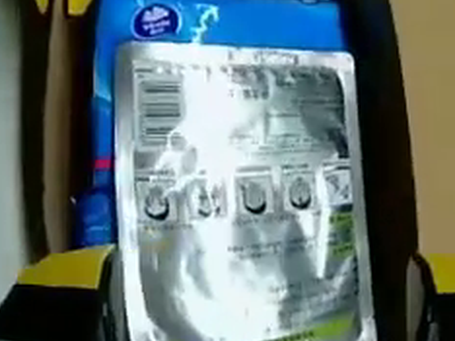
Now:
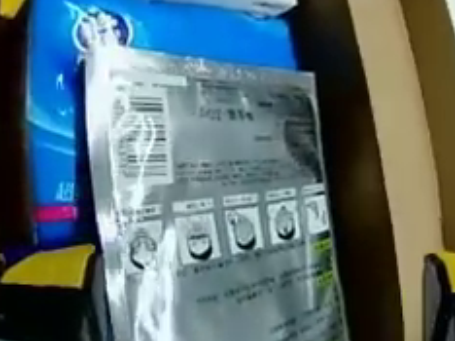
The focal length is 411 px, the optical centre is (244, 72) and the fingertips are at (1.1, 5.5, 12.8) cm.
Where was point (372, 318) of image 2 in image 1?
[396, 293]
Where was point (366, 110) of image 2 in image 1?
[399, 89]
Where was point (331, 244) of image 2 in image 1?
[356, 216]
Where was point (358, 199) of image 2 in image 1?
[383, 176]
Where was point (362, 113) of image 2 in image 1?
[395, 92]
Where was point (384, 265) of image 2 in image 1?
[400, 244]
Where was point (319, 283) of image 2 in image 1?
[334, 253]
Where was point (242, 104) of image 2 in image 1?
[260, 84]
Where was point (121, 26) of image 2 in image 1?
[172, 17]
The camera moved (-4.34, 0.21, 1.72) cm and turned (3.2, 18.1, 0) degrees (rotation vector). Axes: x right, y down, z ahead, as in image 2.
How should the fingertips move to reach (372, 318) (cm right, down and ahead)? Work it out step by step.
Match in image 1: (396, 293)
Lens distortion: large, but it mostly cancels out here
Without the rotation = (396, 293) rotated by (-3.2, -18.1, 0) degrees = (262, 308)
Disparity in x = 262 - 372 = -110 px
Pixels from centre = 262 - 244 = 18 px
Depth = (focal length * move right - pixels from centre * move ahead) / disparity = (411 * (-4.34) - 18 * 1.72) / (-110) = (-1783.74 - 30.96) / (-110) = -1814.7 / (-110) = 16.5 cm
Right of the camera: about 6.1 cm
Down from the camera: about 11.8 cm
From the fingertips = (right, down, depth) - fingertips = (6.1, 11.8, 16.5) - (1.1, 5.5, 12.8) = (5.0, 6.3, 3.7) cm
Would the fingertips close on that exact spot? no
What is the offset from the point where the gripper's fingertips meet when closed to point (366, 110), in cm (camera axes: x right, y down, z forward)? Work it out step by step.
Match in image 1: (399, 89)
Lens distortion: small
Without the rotation = (399, 89) rotated by (-3.2, -18.1, 0) degrees = (263, 110)
Disparity in x = 263 - 366 = -103 px
Pixels from centre = 263 - 244 = 19 px
Depth = (focal length * move right - pixels from centre * move ahead) / disparity = (411 * (-4.34) - 19 * 1.72) / (-103) = (-1783.74 - 32.68) / (-103) = -1816.42 / (-103) = 17.6 cm
Right of the camera: about 5.4 cm
Down from the camera: about 1.7 cm
From the fingertips = (right, down, depth) - fingertips = (5.4, 1.7, 17.6) - (1.1, 5.5, 12.8) = (4.3, -3.8, 4.8) cm
Would the fingertips close on that exact spot? no
